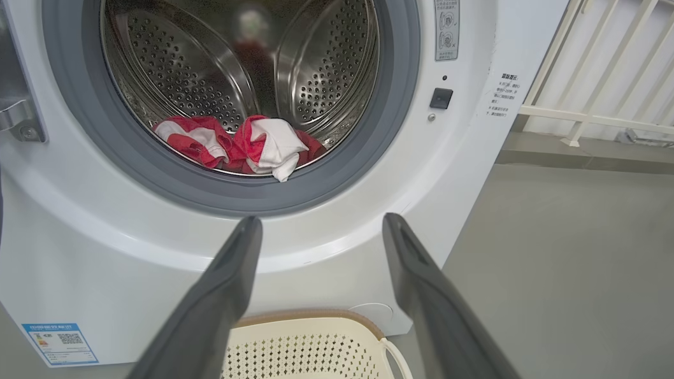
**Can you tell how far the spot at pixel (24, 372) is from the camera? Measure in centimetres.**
44.9 cm

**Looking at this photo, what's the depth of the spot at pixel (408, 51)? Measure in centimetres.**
31.0 cm

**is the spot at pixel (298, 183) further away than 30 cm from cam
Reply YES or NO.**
YES

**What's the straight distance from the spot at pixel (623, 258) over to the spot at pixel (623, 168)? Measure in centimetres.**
94.4 cm

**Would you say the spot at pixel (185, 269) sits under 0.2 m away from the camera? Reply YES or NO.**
NO

